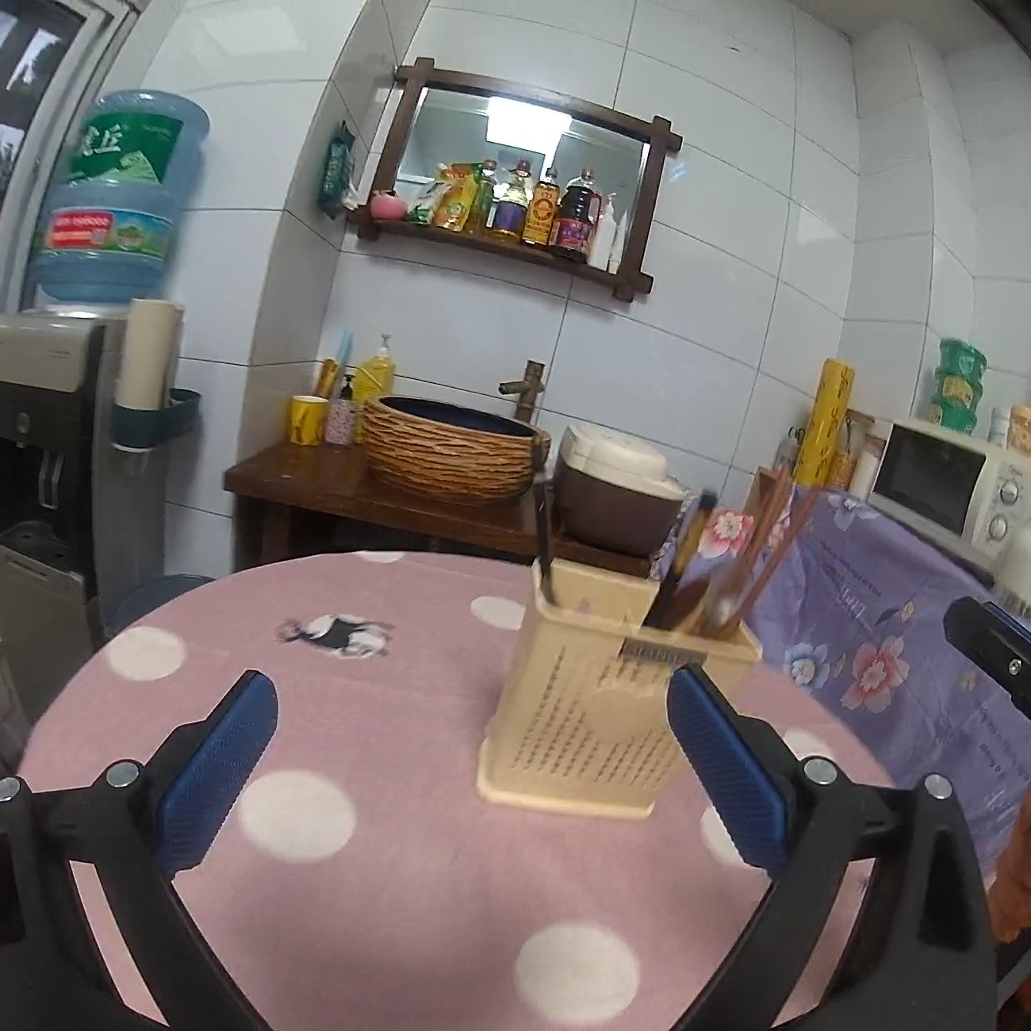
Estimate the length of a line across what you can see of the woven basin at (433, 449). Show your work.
Actual size ≈ 31.8 cm
Edges: (364, 434), (531, 469)
Size in pixels = √((531 - 364)² + (469 - 434)²) = 171 px
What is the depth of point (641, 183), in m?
0.975
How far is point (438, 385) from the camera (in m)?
1.196
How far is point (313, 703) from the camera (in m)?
0.344
